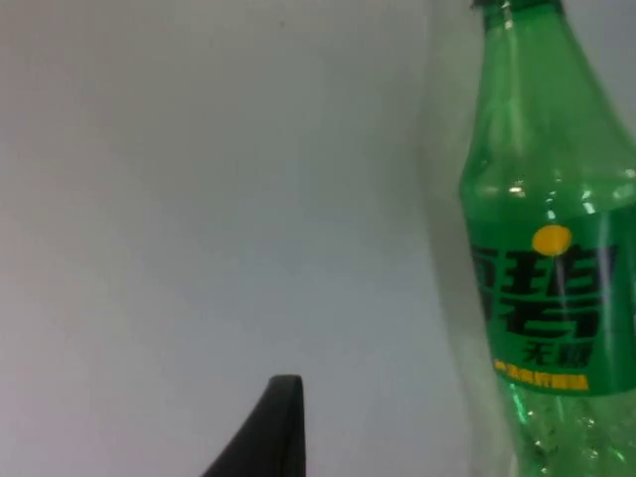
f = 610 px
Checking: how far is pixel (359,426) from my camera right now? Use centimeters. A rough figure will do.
25 centimeters
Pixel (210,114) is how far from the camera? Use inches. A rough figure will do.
8 inches
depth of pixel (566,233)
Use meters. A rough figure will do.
0.18 meters
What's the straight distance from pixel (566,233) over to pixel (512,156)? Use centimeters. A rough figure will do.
3 centimeters
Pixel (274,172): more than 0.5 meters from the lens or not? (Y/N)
N
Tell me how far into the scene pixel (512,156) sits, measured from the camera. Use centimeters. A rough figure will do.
20 centimeters
